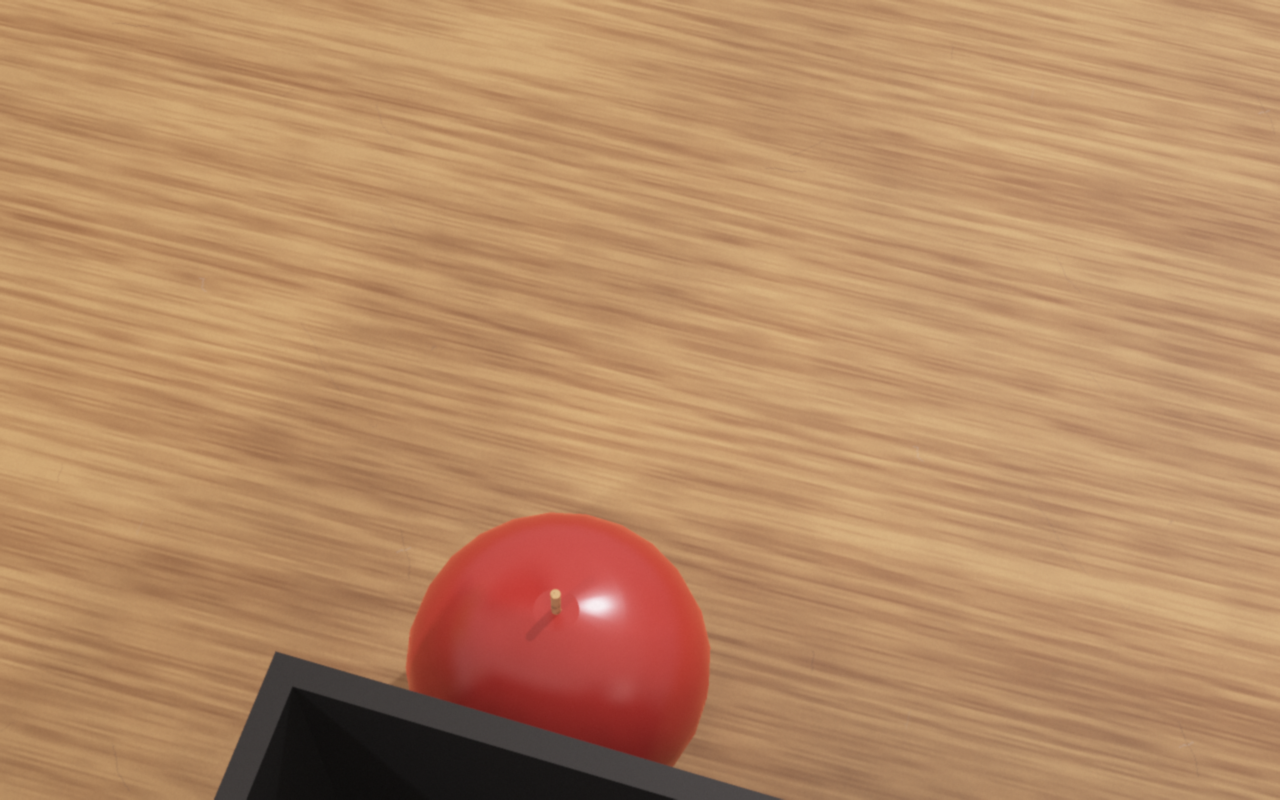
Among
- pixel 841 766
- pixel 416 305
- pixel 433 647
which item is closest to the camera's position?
pixel 433 647

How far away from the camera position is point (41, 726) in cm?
53.2

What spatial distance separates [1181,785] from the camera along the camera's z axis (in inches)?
20.86

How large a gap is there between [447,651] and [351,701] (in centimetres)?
6.6

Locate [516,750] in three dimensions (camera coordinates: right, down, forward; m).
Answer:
(-0.027, 0.076, 0.407)

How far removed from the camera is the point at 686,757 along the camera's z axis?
20.90 inches

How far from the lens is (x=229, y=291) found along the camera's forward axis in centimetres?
60.3

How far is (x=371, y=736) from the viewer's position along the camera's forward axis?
0.428 metres

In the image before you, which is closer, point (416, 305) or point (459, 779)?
point (459, 779)

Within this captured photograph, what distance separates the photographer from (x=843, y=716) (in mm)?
538

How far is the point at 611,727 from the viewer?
0.469 m

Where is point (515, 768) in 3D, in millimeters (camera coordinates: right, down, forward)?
(-28, 81, 417)

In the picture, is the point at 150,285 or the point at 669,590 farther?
the point at 150,285

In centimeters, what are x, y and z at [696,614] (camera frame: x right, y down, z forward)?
(1.5, 5.6, 49.5)

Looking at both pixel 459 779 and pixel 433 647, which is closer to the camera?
pixel 459 779

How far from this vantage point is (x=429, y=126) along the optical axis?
0.636 m

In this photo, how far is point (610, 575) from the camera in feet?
1.571

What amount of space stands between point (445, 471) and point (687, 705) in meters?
0.128

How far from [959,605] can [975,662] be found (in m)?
0.018

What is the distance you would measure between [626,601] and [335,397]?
0.151 m

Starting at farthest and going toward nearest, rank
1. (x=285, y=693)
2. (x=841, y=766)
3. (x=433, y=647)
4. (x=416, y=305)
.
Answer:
(x=416, y=305) → (x=841, y=766) → (x=433, y=647) → (x=285, y=693)

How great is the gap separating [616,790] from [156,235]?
0.289 m

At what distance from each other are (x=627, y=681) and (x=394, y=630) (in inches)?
4.09
